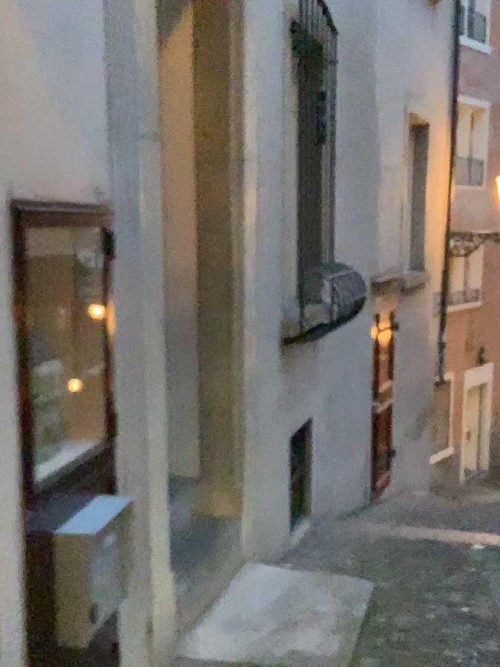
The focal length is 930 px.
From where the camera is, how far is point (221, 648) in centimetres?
347

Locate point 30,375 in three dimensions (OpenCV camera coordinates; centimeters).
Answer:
(-57, 11, 244)

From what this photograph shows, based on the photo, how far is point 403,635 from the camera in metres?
3.83

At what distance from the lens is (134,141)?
297 centimetres

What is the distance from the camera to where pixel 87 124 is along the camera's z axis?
8.33ft

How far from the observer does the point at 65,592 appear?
2368 mm

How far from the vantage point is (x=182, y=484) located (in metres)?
4.16

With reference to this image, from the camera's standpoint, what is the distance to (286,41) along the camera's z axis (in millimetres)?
4956

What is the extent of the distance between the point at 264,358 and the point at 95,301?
2.14m

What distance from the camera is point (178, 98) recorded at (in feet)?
13.5

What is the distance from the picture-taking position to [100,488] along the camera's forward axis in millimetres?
2660

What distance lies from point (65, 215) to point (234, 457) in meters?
2.54

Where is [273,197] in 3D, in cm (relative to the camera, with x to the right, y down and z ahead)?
(12, -70, 488)

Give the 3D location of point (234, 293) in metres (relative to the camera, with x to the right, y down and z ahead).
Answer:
(-0.08, -0.19, 4.51)
